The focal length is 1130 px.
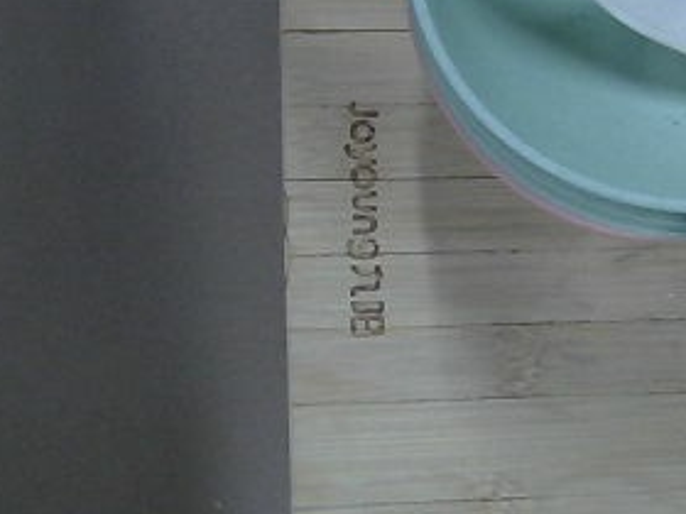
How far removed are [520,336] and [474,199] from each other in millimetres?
44

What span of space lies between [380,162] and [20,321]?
11.8 centimetres

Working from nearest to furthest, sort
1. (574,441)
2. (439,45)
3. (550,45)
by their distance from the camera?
(439,45), (550,45), (574,441)

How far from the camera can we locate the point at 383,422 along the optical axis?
1.131 ft

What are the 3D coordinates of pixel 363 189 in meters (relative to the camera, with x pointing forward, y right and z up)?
(0.345, 0.006, 0.020)

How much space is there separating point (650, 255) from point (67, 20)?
192mm

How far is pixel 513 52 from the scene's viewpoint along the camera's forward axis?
0.909 feet

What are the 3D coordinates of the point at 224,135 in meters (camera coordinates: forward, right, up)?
(0.354, -0.036, 0.037)

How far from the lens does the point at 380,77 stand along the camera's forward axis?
34.4 cm

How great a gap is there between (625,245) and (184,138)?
13.9 cm

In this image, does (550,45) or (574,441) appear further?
(574,441)

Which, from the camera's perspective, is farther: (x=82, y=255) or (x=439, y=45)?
(x=82, y=255)

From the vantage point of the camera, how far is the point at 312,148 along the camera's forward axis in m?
0.34

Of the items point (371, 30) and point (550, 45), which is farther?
point (371, 30)

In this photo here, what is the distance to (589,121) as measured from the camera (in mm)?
275

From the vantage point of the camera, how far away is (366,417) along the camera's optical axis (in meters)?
0.34

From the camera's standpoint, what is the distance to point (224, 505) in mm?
354

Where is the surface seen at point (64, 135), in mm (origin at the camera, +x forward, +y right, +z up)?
(357, -83, 37)

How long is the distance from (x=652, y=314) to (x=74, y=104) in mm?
188

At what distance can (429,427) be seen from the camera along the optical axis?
344mm

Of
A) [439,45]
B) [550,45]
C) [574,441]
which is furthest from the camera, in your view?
[574,441]

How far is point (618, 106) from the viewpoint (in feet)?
0.92

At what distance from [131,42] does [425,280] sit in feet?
0.38
